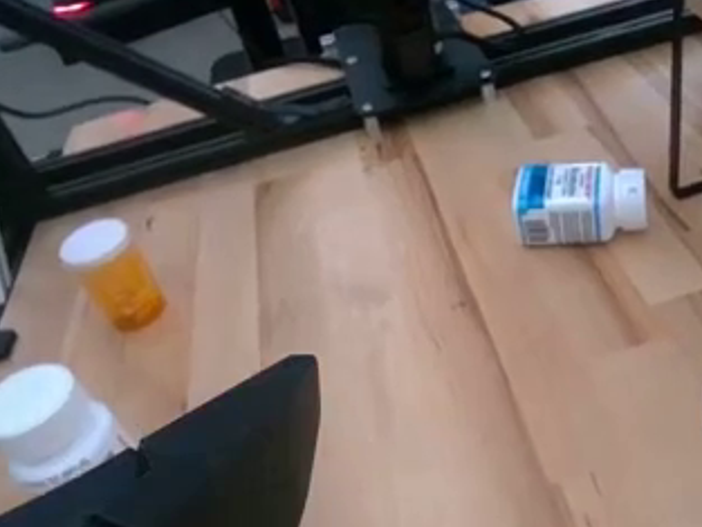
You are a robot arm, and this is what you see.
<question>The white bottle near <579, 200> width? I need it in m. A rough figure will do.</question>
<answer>0.05m</answer>
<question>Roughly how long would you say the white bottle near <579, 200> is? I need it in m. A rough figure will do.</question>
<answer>0.08m</answer>
